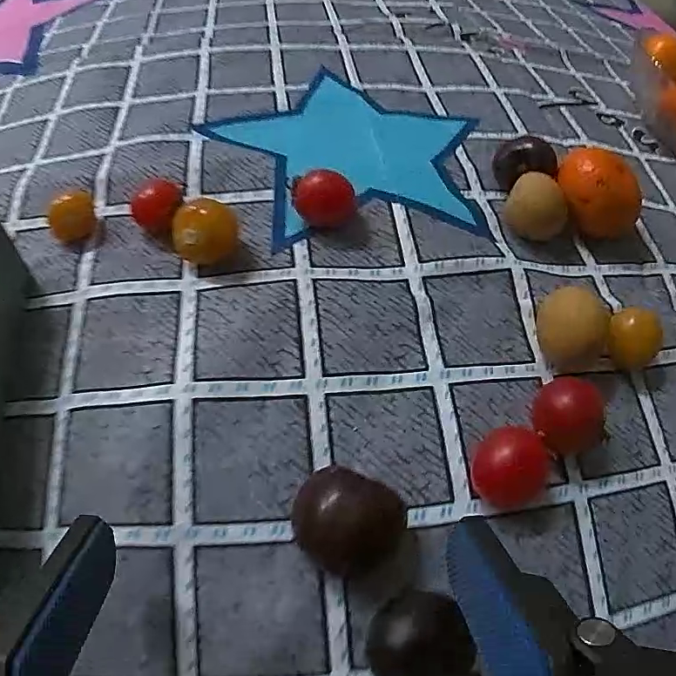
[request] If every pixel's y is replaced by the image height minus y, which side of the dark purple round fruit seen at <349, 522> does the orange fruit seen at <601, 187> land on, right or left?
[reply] right
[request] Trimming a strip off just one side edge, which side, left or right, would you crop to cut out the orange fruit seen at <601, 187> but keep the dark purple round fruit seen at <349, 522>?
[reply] right
